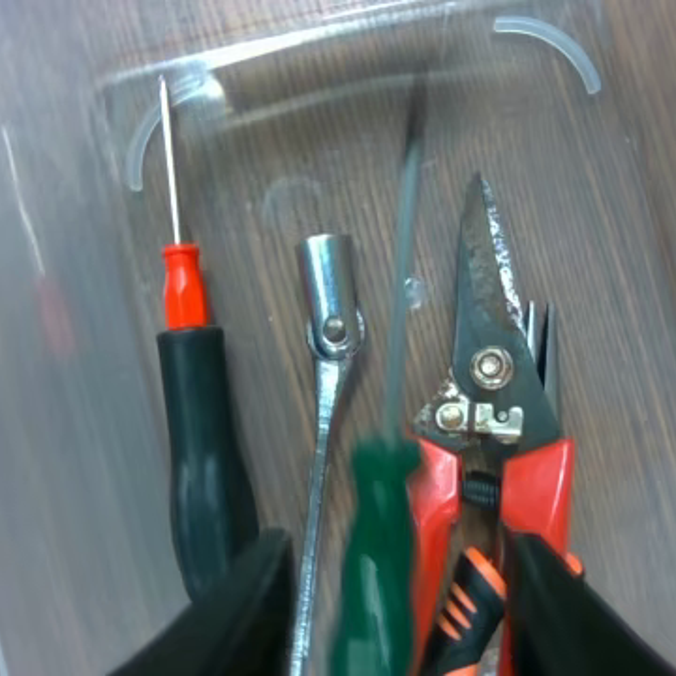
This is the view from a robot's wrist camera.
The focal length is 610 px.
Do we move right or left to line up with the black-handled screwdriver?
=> Left
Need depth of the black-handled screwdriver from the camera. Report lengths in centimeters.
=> 15.9cm
